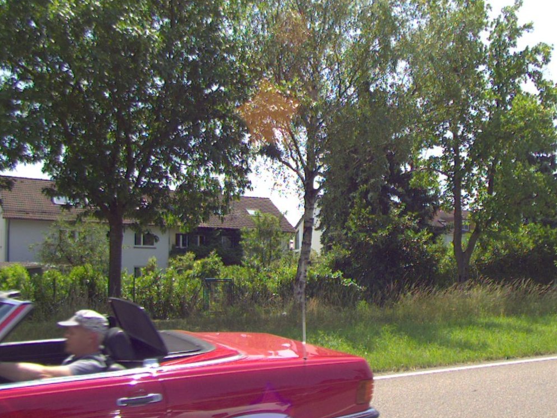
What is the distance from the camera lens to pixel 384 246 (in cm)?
2384

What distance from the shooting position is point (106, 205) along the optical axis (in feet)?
50.5

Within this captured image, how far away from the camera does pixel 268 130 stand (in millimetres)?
12540

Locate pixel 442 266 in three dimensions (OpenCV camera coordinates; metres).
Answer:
(7.28, 2.47, 24.22)

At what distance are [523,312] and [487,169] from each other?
9439 mm

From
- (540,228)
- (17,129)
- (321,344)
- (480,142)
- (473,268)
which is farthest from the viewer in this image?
(540,228)

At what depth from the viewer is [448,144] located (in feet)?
68.8

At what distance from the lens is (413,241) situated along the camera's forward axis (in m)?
23.7

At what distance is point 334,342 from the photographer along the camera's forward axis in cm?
360

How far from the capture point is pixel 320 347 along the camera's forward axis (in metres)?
3.49

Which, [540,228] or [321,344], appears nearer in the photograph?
[321,344]

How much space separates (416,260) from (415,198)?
16.3ft

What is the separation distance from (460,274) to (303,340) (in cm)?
1905

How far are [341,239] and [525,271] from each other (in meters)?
9.78

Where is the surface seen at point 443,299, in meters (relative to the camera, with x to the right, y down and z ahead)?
(4.46, 2.34, 14.67)

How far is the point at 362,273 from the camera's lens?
2471 centimetres

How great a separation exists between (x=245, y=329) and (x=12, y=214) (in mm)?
42628

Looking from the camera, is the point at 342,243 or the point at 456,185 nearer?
the point at 456,185

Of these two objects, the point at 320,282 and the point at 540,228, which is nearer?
the point at 320,282

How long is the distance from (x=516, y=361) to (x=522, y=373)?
1025mm

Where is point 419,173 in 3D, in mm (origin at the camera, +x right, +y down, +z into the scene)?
(5928, -1413, 23269)

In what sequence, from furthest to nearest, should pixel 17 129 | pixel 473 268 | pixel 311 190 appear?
pixel 473 268 → pixel 311 190 → pixel 17 129

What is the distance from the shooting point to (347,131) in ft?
45.5
